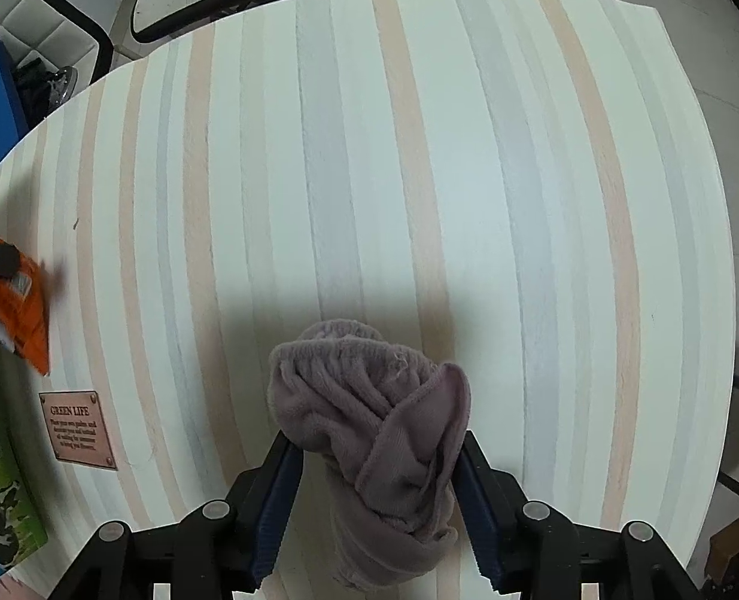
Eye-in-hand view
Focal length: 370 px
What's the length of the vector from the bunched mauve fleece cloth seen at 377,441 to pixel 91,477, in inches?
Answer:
My estimate is 8.4 inches.
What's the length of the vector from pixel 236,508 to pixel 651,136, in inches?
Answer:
My estimate is 8.5 inches.
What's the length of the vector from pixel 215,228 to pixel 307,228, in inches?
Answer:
My estimate is 1.7 inches.
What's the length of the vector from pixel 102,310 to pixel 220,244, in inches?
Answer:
My estimate is 3.2 inches.
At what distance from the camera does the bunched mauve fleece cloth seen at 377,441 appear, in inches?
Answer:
About 3.3 inches.
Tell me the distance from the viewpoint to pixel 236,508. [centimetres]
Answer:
Its depth is about 6.9 centimetres.
